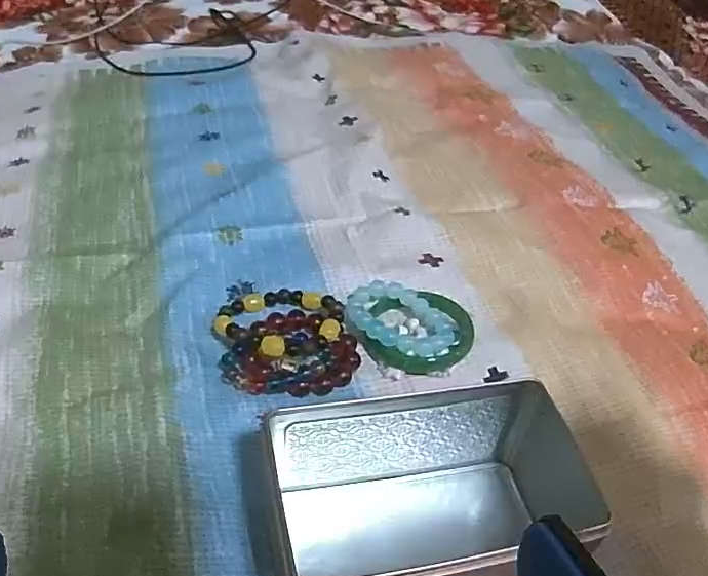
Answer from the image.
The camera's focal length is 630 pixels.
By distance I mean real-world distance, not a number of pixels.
The distance separating the point at (245, 223) and the point at (46, 414) is roughly 22.2 cm.
Out of the point at (46, 414) and the point at (307, 153), the one further from the camera is the point at (307, 153).
Going straight from the point at (307, 153) to the point at (656, 164) covers 40.3 cm.
Of the point at (245, 223) and the point at (148, 419), the more distant from the viewpoint is the point at (245, 223).
In this photo, of the point at (555, 430) and the point at (222, 241), the more distant one is the point at (222, 241).
